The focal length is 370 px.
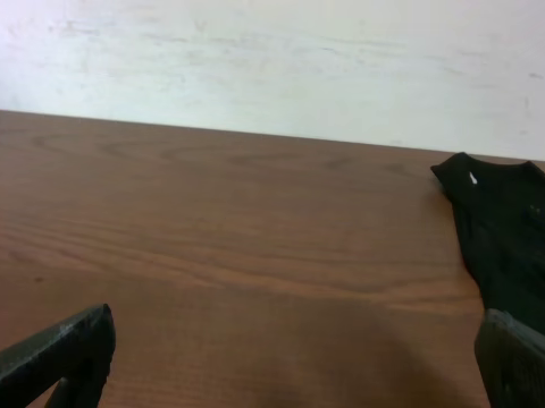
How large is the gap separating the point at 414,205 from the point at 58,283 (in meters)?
0.382

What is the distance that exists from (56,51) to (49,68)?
3.4 cm

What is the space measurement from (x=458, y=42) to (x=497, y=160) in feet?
0.638

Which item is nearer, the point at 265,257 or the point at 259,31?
the point at 265,257

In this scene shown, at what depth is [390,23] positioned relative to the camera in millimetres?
495

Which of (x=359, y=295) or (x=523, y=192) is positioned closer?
(x=359, y=295)

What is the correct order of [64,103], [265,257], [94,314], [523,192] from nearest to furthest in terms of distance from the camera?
[94,314]
[265,257]
[523,192]
[64,103]

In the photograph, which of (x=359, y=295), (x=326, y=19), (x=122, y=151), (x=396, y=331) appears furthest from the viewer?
(x=122, y=151)

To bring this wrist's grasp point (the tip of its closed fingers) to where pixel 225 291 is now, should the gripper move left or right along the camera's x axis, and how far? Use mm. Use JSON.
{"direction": "left", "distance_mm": 46}

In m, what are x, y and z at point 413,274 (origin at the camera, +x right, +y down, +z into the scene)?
(0.133, 0.067, 0.339)

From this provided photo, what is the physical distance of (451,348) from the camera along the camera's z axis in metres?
0.273

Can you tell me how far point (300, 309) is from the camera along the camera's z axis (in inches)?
11.97

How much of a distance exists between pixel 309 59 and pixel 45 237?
1.333ft

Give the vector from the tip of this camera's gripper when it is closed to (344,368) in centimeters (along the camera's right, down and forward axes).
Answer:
(4.6, 8.3, 16.4)

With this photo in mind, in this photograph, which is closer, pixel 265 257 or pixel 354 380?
pixel 354 380

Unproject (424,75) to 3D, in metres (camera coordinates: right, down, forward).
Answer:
(0.222, -0.188, 0.522)

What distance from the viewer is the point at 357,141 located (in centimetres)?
59.3

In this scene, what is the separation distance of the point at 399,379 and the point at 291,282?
0.118m

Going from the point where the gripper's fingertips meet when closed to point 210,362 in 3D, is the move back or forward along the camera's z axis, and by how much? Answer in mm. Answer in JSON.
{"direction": "forward", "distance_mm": 169}

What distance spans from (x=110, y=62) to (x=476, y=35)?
547mm

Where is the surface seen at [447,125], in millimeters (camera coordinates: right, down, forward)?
(273, -123, 554)

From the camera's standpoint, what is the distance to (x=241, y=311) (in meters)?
0.303

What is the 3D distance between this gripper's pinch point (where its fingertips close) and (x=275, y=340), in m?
0.196

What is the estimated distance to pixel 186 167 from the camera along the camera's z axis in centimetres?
51.0

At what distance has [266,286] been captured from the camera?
326mm

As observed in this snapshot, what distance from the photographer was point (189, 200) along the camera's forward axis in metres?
0.441

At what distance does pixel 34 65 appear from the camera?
0.622 meters
